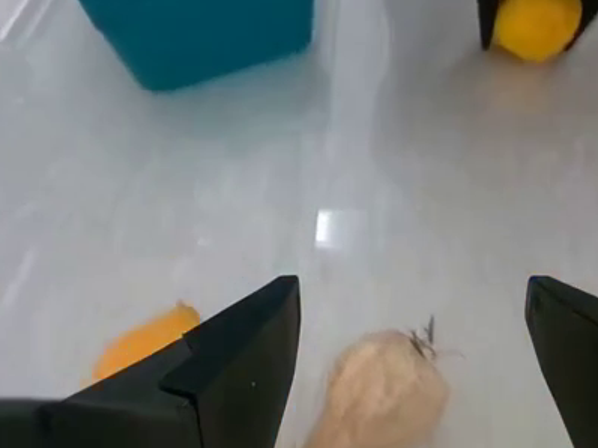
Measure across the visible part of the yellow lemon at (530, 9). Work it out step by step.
Actual size ≈ 4.5 cm
Edges: (500, 4), (580, 19)
Size in the image = √((580 − 500)² + (19 − 4)²) = 81 px
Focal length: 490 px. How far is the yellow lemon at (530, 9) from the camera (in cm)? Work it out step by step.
Distance = focal length × actual size / size in the image = 490 × 4.5 / 81 = 27.2 cm
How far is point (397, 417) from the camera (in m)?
0.170
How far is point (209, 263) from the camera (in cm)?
23.4
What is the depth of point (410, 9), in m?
0.332
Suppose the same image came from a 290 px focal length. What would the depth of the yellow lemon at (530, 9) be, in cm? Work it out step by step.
Distance = focal length × actual size / size in the image = 290 × 4.5 / 81 = 16.1 cm
